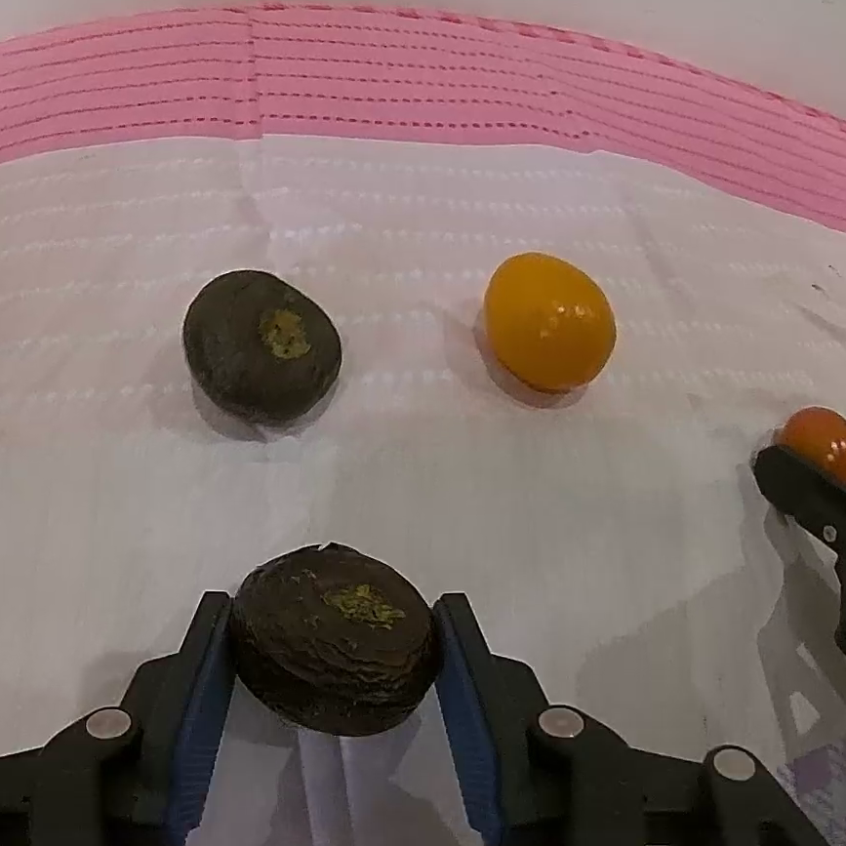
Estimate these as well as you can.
Query: With +z pointing forward from the camera, does the orange fruit @ [547, 318] have the lesser z coordinate compared with the dark brown fruit @ [337, 644]?
Result: no
Query: If a robot misplaced the orange fruit @ [547, 318] onto the dark brown fruit @ [337, 644]'s location, which direction in the image fixes it, left or right?
Result: right
Query: If the arm swaps the places of the dark brown fruit @ [337, 644] and the orange fruit @ [547, 318], which way does the orange fruit @ [547, 318] travel in the image, right or left?
Result: left
Query: If you index the photo as a matrix with rows counted from the top, does the dark brown fruit @ [337, 644] sit in a later row than the orange fruit @ [547, 318]?
Result: yes
